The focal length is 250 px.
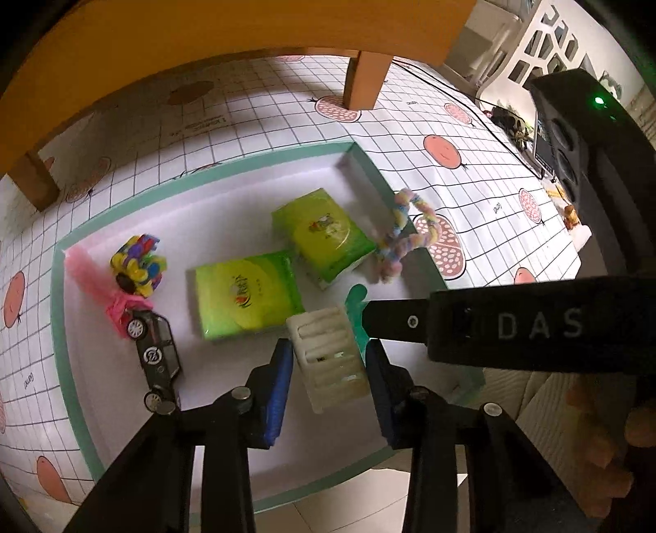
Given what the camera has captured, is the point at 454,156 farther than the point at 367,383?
Yes

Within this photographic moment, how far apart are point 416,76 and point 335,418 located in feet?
1.971

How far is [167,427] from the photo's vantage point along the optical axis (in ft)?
0.186

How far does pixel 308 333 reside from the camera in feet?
0.376

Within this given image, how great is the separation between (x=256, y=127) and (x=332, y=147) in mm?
100

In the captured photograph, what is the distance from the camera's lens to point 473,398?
0.155 meters

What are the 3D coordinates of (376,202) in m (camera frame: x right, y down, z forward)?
(0.043, -0.069, 0.207)

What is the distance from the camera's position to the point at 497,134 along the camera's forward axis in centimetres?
36.1

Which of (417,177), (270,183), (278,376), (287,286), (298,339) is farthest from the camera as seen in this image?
(417,177)

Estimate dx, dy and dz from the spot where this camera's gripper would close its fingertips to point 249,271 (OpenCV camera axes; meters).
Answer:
(-0.047, -0.041, 0.021)

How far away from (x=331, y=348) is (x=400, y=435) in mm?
55

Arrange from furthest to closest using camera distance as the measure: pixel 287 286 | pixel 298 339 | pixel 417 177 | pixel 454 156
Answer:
pixel 454 156 → pixel 417 177 → pixel 287 286 → pixel 298 339

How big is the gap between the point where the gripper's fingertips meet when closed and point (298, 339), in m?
0.023

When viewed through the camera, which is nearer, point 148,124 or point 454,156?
point 148,124

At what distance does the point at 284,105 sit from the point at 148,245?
0.785ft

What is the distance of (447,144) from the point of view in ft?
0.951

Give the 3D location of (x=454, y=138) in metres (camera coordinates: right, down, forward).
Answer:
(0.193, -0.217, 0.301)

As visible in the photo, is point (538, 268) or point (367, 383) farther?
point (538, 268)

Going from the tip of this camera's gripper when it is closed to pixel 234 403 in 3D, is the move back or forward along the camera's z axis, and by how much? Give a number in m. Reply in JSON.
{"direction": "back", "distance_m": 0.059}

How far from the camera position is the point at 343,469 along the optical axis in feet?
0.438

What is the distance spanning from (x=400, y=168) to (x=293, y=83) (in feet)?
0.688

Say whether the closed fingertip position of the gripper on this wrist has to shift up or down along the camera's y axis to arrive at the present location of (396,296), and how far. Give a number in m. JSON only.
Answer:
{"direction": "up", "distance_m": 0.024}

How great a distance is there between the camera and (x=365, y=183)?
211 mm

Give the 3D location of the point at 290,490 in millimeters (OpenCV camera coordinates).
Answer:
(-23, 134, 120)

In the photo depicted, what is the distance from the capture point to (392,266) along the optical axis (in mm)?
178

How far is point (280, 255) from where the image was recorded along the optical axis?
160mm

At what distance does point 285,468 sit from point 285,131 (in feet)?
1.006
